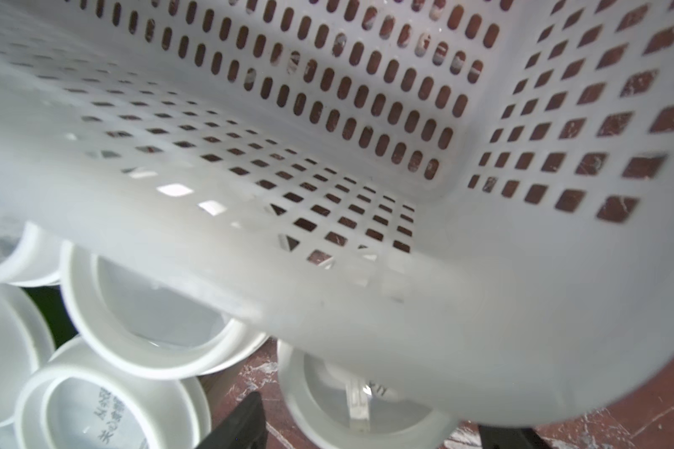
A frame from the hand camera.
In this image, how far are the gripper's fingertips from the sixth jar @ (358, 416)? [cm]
1.2 cm, roughly.
